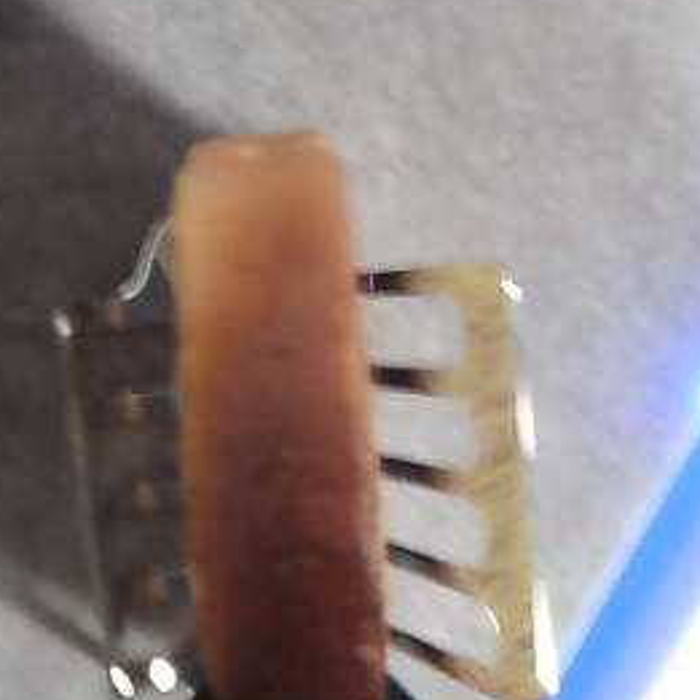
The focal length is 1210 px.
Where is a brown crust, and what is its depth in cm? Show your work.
Pixel: (277, 454)
Edges: (184, 457), (374, 446)
Apparent size = sqrt((374 - 184)^2 + (457 - 446)^2) = 190 px
Real size: about 1.6 cm
Depth = focal length * real size / apparent size = 1210 * 1.6 / 190 = 10.2 cm
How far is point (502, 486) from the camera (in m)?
0.22
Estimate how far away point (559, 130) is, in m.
0.27
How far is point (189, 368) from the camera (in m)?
0.10
